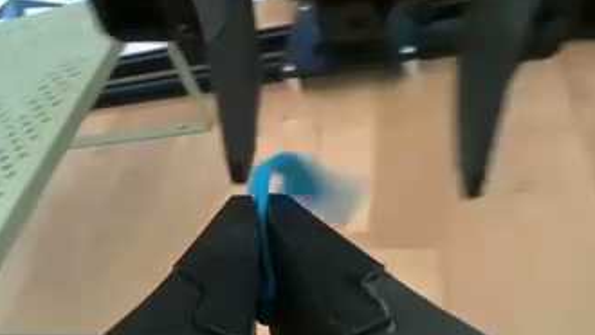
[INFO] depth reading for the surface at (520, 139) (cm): 44.5
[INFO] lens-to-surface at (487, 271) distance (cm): 37.6
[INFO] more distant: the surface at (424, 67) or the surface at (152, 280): surface at (424, 67)
